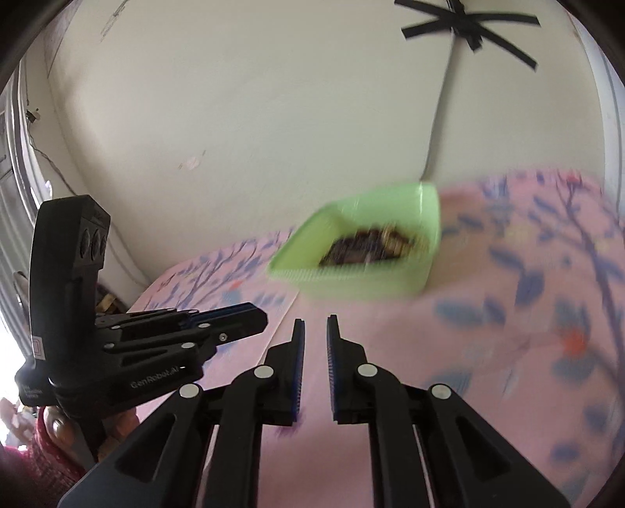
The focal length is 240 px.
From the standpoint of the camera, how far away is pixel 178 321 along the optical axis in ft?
0.502

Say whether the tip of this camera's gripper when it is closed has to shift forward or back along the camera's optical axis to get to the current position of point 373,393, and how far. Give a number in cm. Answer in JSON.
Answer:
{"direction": "back", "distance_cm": 5.9}

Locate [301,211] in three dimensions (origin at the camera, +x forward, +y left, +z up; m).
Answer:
(0.410, 0.021, 0.097)

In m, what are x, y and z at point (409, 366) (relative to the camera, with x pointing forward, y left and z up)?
(0.154, -0.070, -0.072)

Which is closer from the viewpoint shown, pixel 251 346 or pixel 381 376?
pixel 381 376

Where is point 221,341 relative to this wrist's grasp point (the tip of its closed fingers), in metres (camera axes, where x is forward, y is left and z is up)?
(0.010, 0.059, -0.011)

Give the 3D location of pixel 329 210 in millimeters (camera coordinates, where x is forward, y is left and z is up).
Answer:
(342, -22, 82)

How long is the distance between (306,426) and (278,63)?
41.7cm

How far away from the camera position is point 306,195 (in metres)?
0.387

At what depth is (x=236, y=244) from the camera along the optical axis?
1.681ft

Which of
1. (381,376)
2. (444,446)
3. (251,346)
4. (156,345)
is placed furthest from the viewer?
(251,346)

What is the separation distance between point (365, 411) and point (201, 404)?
0.053m

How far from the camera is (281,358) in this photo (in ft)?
0.294

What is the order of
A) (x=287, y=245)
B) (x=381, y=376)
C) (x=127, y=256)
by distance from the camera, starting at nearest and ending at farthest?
(x=381, y=376) < (x=287, y=245) < (x=127, y=256)

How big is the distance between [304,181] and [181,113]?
0.274m

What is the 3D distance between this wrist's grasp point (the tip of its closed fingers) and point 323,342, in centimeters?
8.7

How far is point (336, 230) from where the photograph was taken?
1.125 feet

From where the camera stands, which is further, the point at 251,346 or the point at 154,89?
the point at 154,89

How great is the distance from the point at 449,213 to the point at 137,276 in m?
0.946

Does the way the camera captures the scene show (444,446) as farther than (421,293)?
No

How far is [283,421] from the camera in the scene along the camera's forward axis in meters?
0.067

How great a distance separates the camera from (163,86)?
0.288 meters

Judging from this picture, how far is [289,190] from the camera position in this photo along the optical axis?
38.8cm

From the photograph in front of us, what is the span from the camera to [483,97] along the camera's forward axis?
19.4 cm

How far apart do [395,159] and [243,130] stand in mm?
239

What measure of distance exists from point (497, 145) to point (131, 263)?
1053 mm

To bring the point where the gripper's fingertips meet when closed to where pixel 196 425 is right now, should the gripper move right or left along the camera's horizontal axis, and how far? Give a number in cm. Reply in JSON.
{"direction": "left", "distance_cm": 3.7}
